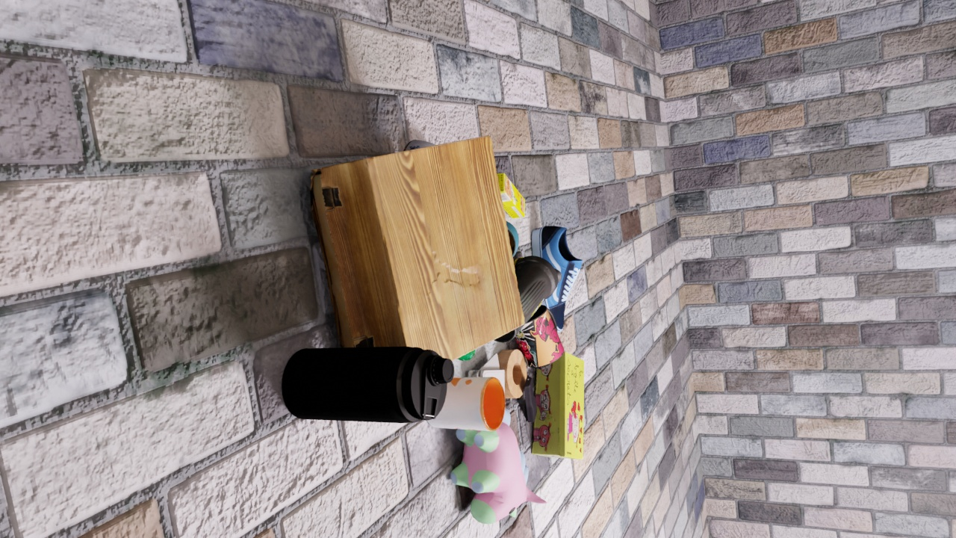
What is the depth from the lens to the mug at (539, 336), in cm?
138.0
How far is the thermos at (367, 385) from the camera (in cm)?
79.2
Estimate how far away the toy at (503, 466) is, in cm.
116.4
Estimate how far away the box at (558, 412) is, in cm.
148.6
